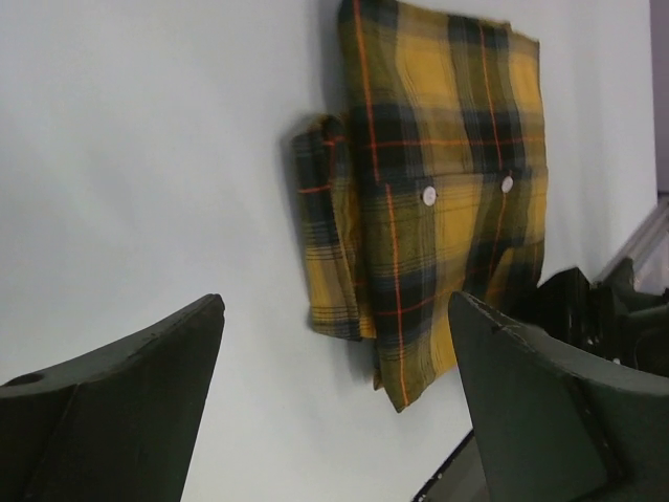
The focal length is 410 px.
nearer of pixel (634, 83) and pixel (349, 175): pixel (349, 175)
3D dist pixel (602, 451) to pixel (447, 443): 14.5 inches
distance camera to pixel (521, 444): 3.6 inches
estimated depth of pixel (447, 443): 15.4 inches
